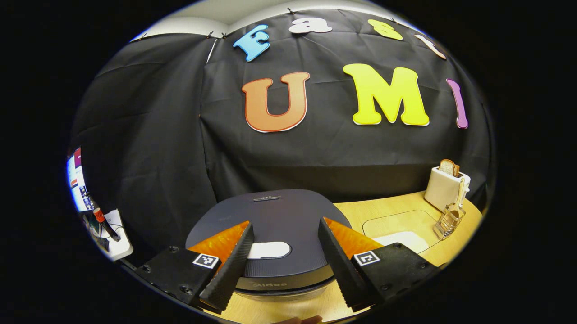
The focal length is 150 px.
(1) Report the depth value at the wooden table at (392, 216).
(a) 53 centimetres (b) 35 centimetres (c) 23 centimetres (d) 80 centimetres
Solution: (b)
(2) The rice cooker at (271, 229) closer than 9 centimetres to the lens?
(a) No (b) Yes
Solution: (a)
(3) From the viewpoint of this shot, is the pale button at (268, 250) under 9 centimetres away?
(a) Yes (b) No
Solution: (b)
